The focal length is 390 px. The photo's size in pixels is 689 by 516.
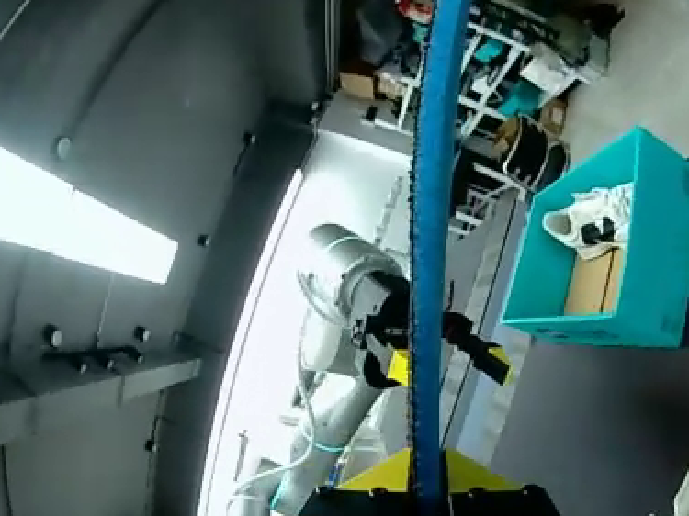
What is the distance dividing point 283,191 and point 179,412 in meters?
3.33

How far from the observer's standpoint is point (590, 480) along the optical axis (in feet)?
1.42

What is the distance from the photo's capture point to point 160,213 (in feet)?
12.19

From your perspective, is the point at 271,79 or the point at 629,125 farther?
the point at 271,79

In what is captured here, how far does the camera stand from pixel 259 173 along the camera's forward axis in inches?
205.44

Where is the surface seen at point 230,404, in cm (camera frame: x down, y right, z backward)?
(188.7, -160.7, -478.3)

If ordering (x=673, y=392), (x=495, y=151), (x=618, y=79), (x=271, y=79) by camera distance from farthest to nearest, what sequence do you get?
(x=271, y=79) > (x=495, y=151) > (x=618, y=79) > (x=673, y=392)

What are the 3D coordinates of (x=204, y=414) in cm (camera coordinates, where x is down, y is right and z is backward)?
(201.4, -200.0, -473.8)

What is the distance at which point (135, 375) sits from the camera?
3.14 m

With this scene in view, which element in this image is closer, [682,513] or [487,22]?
[682,513]

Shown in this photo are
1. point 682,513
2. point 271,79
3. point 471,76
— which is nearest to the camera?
point 682,513

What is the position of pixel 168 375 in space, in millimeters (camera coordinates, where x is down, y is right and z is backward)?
(1222, -2054, -3912)

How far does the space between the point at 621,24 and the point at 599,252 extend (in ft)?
10.08

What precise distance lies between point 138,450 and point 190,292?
226.2 cm

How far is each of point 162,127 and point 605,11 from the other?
13.294 feet

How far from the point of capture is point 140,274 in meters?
2.10

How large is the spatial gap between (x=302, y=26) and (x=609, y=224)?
4.01m

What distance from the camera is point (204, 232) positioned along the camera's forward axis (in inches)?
192.89

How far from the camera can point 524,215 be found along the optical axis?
54.26 inches

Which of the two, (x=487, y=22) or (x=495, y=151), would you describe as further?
(x=495, y=151)

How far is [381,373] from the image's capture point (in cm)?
40.0

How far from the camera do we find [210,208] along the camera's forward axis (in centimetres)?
483.8

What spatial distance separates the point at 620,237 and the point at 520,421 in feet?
1.53
